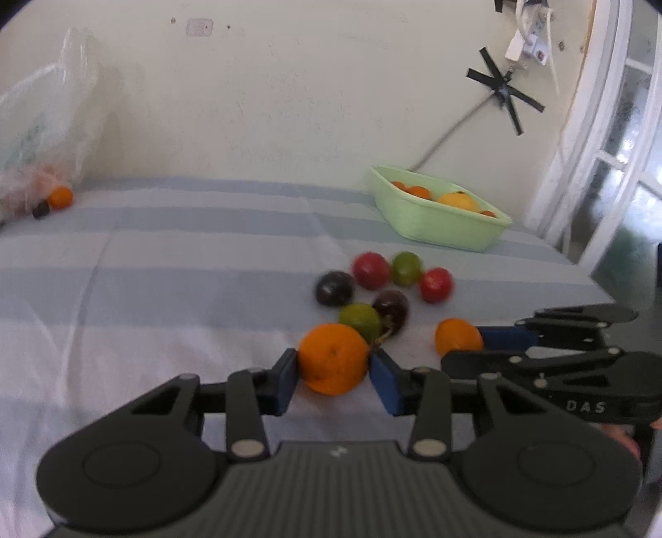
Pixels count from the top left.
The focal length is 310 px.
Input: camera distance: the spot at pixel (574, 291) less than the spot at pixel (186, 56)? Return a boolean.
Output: False
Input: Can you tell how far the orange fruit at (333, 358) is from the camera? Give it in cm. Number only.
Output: 13.6
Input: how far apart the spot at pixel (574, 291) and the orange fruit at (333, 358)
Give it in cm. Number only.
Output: 41.4
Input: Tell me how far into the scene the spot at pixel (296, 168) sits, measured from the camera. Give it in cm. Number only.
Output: 43.1
